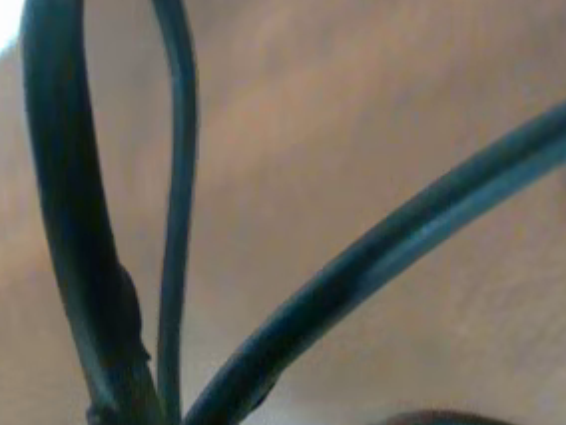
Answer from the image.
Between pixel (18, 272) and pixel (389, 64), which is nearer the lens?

pixel (389, 64)

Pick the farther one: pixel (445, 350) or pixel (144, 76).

pixel (144, 76)

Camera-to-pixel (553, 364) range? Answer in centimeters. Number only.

27.7

